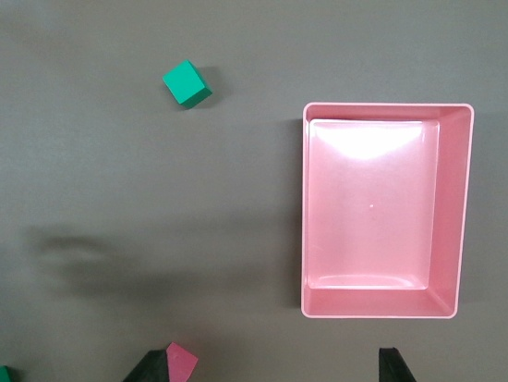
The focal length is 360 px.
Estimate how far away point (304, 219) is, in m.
0.527
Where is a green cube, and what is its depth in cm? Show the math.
Position in the image: (183, 80)
Opposite edges: (172, 95), (200, 75)
Apparent size = √((200 - 172)² + (95 - 75)²) = 34 px
Actual size ≈ 5.3 cm
Distance from the camera = focal length × actual size / apparent size = 360 × 5.3 / 34 = 56.1 cm
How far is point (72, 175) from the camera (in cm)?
62.0
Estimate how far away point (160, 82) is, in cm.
59.1
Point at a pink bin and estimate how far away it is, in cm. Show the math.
Position in the image: (386, 166)
Opposite edges: (386, 317), (388, 104)
Apparent size = √((388 - 386)² + (317 - 104)²) = 213 px
Actual size ≈ 32.4 cm
Distance from the camera = focal length × actual size / apparent size = 360 × 32.4 / 213 = 54.8 cm
